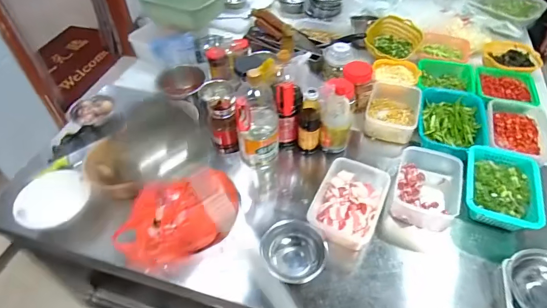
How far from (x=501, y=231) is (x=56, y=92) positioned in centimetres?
225.2

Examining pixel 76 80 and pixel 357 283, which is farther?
pixel 76 80

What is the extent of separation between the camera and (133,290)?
127.0 centimetres

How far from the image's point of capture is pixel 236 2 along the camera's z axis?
5.089 ft

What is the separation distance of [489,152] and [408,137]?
0.659 ft

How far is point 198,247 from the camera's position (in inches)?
32.34

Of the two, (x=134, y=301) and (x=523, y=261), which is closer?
(x=523, y=261)

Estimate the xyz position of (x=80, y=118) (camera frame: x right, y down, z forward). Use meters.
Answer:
(-0.598, -0.108, 1.087)

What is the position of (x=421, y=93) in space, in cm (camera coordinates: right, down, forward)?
(44.8, -18.2, 109.1)

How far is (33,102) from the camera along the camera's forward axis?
1.815 metres

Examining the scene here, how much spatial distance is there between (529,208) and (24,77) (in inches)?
82.64

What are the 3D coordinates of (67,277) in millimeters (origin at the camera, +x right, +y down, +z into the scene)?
(-720, 430, 1234)

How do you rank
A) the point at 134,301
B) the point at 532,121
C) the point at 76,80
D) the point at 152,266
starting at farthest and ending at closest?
the point at 76,80 > the point at 134,301 > the point at 532,121 > the point at 152,266

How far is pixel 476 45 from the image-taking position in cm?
128.1

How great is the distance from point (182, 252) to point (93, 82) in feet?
6.797

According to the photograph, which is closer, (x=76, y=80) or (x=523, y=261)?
(x=523, y=261)

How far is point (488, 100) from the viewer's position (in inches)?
41.47

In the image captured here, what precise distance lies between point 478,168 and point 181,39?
0.951 meters

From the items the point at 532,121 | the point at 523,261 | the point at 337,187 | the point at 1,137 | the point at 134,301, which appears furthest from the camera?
the point at 1,137

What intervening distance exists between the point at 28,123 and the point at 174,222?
56.40 inches

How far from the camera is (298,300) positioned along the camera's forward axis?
2.546 feet

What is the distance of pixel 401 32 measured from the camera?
1.292m

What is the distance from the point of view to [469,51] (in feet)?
4.140
